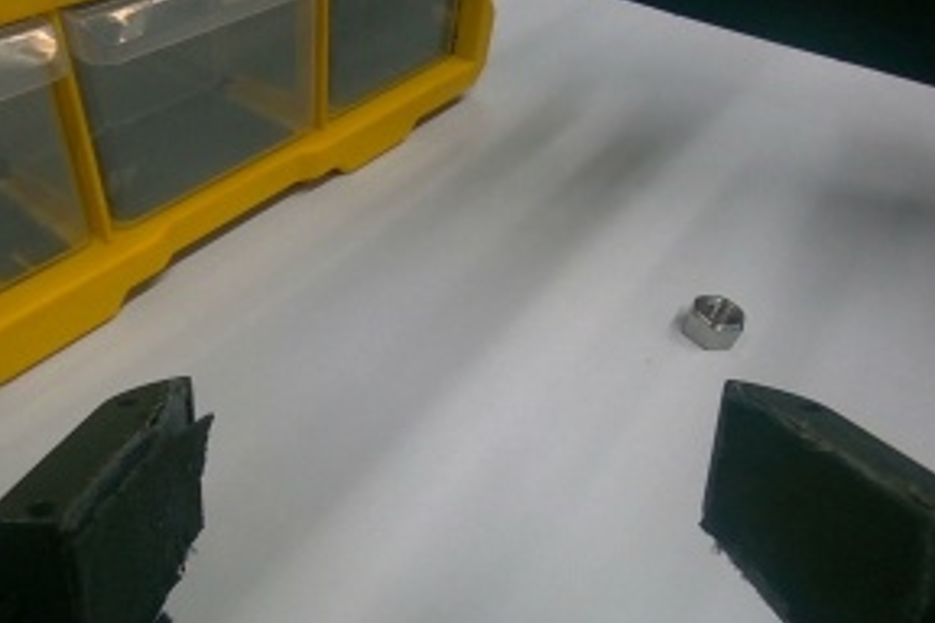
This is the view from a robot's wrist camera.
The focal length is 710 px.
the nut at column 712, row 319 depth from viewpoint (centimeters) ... 29.2
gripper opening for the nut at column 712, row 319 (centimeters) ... 2.2
